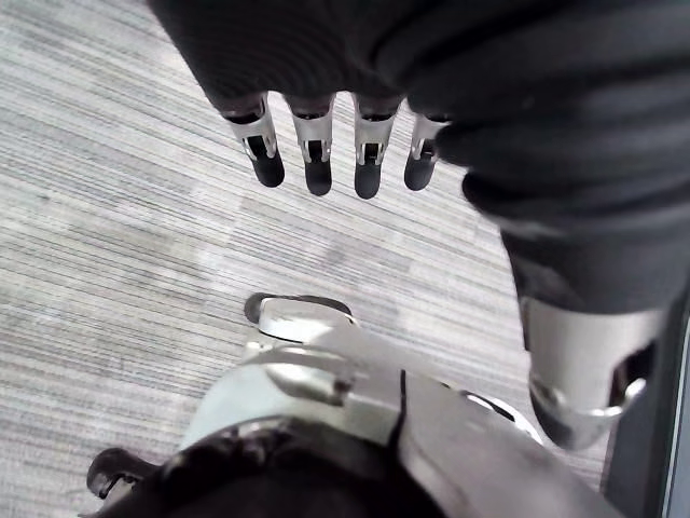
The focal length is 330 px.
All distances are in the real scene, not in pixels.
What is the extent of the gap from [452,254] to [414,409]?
0.62 metres

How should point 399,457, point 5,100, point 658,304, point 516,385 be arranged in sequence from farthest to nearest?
point 516,385 > point 5,100 > point 399,457 > point 658,304

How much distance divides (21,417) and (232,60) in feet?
2.22

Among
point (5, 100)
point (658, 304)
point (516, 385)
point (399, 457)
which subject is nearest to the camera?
point (658, 304)

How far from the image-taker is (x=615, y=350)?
71 mm

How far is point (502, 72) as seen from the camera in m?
0.05

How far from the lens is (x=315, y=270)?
607 mm

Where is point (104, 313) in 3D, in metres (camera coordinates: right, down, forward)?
(-0.394, 0.070, 0.516)

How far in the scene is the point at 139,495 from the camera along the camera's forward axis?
0.304ft

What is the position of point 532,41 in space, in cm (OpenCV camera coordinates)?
(2.4, -3.1, 4.4)

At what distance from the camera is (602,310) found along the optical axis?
0.219 feet

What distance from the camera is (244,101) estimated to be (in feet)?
0.35

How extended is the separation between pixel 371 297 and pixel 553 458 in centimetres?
51.9

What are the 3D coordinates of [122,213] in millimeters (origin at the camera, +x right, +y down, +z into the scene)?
(-376, -90, 532)

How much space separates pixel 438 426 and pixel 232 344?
52.0 centimetres

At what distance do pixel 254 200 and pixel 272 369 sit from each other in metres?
0.51

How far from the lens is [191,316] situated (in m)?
0.55

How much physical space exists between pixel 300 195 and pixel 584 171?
58.9cm

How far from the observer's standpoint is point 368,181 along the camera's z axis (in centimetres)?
18.8

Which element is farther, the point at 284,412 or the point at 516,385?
the point at 516,385

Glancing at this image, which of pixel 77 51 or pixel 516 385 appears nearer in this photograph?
pixel 77 51

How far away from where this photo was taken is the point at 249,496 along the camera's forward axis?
84mm
